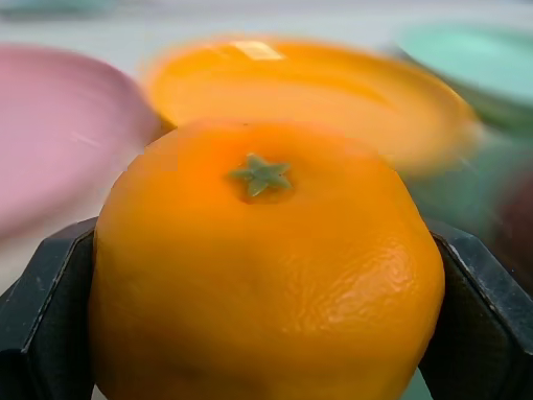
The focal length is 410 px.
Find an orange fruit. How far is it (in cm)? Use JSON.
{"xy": [270, 312], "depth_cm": 5.9}
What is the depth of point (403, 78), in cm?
29.3
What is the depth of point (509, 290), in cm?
6.5
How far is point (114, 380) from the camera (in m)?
0.070
